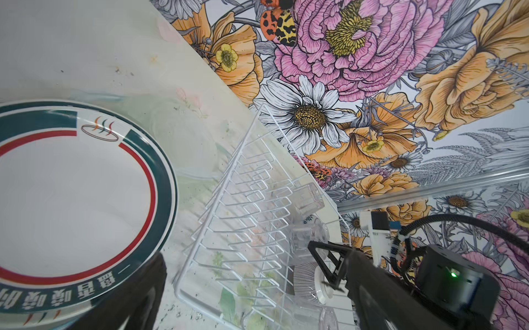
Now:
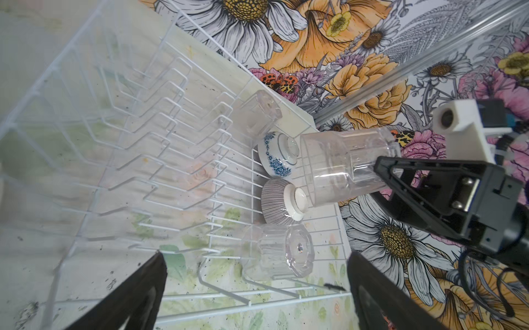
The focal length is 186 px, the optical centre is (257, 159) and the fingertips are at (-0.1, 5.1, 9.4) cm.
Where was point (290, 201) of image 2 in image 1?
[319, 284]
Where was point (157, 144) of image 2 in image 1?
[242, 207]
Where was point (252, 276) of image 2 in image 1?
out of view
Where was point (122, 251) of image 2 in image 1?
[205, 280]
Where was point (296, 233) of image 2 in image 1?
[327, 314]
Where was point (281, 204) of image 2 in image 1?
[311, 283]
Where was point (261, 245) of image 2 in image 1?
[295, 315]
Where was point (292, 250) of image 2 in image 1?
[324, 328]
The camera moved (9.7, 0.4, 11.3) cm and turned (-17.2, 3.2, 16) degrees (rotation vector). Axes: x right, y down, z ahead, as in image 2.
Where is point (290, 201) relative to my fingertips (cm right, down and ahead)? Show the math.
Match in image 1: (319, 284)
Lens distortion: small
Corrected for the turn = (319, 284) rotated by (17.2, -3.2, -16) degrees = (321, 197)
Disparity in x = 321 − 290 = 31 px
Pixels from centre = 321 − 257 = 64 px
Depth = (focal length × move right − pixels from centre × move ahead) ÷ disparity = (186 × 9.7 − 64 × 11.3) ÷ 31 = (1804.2 − 723.2) ÷ 31 = 1081 ÷ 31 = 34.9 cm
Right of the camera ≈ 6.2 cm
Down from the camera ≈ 7.5 cm
From the fingertips = (right, down, depth) − fingertips = (6.2, 7.5, 34.9) − (-0.1, 5.1, 9.4) = (6.3, 2.4, 25.5) cm
Between the fingers? no
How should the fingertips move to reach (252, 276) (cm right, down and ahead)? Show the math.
Match in image 1: out of view, so can't triangulate
Estimated depth ≈ 29.4 cm
Right of the camera ≈ -0.8 cm
Down from the camera ≈ 17.5 cm
From the fingertips = (right, down, depth) − fingertips = (-0.8, 17.5, 29.4) − (-0.1, 5.1, 9.4) = (-0.7, 12.4, 20.0) cm
Between the fingers? no
